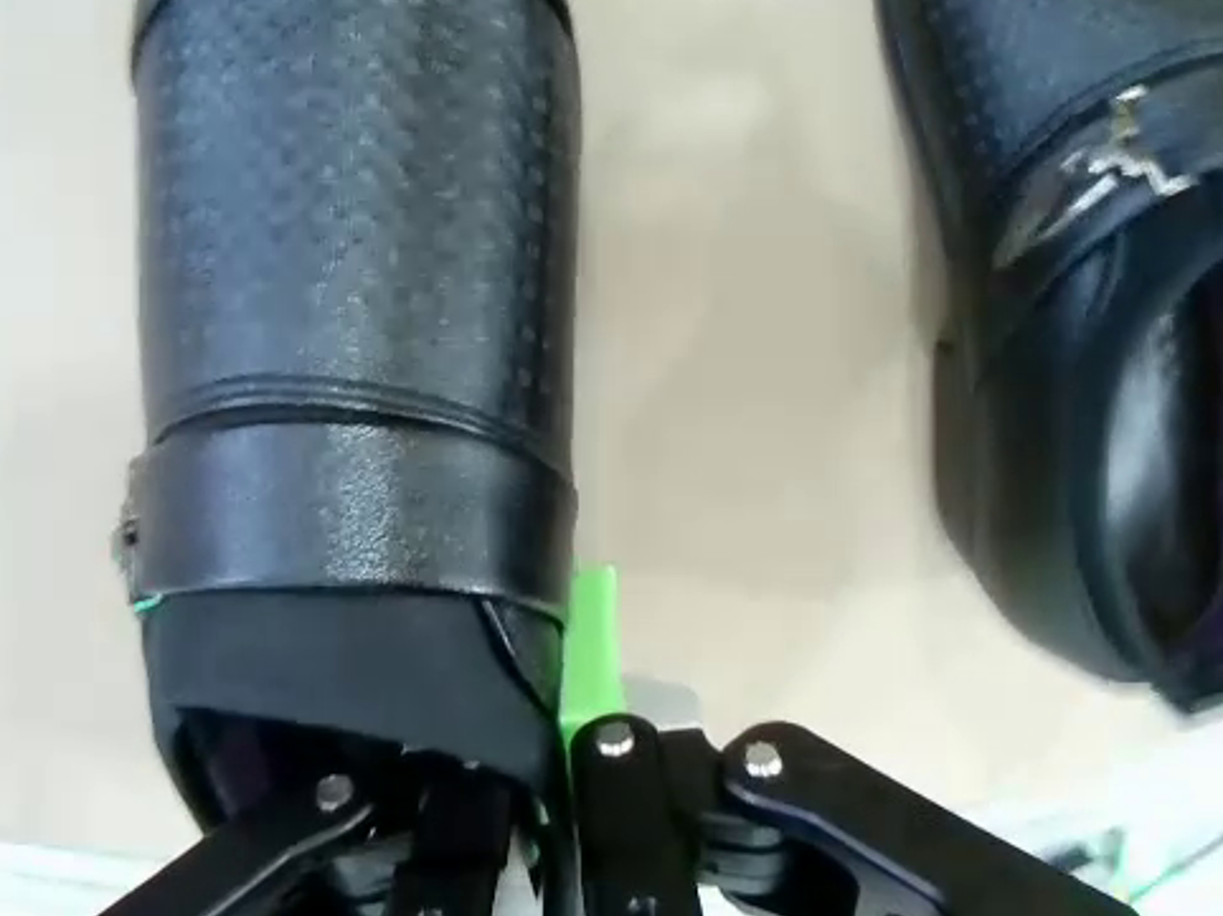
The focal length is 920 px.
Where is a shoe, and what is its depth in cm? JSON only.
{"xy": [351, 521], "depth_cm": 10.6}
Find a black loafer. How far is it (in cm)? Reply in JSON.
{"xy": [1117, 110], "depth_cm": 14.5}
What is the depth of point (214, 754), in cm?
10.6
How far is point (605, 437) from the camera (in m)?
0.230
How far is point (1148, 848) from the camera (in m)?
0.458
